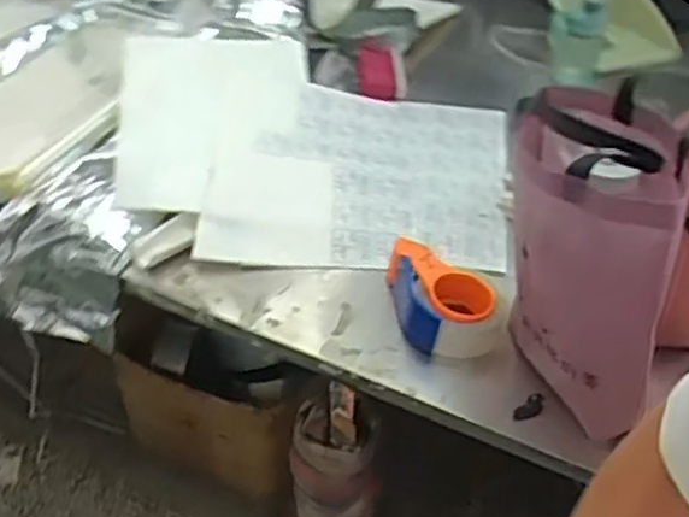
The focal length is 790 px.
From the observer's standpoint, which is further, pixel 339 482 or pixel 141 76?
pixel 141 76

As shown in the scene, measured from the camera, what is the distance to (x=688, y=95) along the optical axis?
4.280 feet

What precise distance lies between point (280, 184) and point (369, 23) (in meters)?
0.413

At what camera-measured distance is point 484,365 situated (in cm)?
91.6

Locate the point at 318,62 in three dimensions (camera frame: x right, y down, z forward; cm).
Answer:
(-4.6, -34.8, 139.4)

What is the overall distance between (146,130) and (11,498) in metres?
0.828

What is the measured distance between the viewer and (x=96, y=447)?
1581mm

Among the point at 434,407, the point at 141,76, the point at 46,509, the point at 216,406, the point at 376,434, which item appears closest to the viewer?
the point at 434,407

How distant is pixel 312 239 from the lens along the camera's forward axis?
41.94 inches

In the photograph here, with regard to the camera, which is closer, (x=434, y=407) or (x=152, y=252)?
(x=434, y=407)

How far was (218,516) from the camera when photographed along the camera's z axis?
1420 millimetres

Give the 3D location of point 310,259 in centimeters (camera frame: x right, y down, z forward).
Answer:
(-4.8, 0.2, 108.9)

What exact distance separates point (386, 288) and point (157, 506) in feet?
2.655

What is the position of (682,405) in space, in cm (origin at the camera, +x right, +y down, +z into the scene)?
(14.3, 6.2, 33.3)

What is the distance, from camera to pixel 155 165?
1145 millimetres

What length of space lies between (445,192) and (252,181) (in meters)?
0.280

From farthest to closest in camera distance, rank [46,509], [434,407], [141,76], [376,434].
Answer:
[46,509], [141,76], [376,434], [434,407]

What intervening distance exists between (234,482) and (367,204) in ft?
1.982

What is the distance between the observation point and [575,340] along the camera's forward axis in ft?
2.535

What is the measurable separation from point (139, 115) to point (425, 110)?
0.449 meters

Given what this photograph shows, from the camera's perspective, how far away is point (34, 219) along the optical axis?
1034 mm

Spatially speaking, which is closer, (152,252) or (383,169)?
(152,252)

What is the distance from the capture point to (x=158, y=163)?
1142mm
